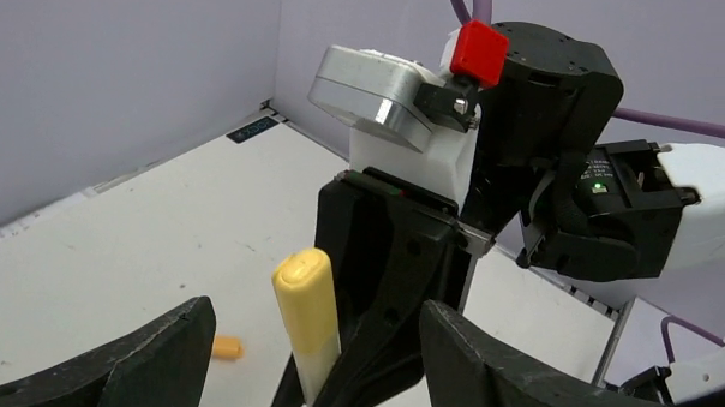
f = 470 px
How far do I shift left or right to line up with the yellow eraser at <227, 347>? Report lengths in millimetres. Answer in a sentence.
The lateral shift required before the jaws line up with the yellow eraser at <227, 347> is 116 mm to the left.
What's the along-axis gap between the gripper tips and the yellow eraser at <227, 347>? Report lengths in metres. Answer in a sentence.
To be level with the yellow eraser at <227, 347>, the gripper must still advance 0.179 m.
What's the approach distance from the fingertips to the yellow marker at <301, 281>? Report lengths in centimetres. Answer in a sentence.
In the pointing direction, the distance still to close between the jaws and the yellow marker at <301, 281> is 1.7 cm.
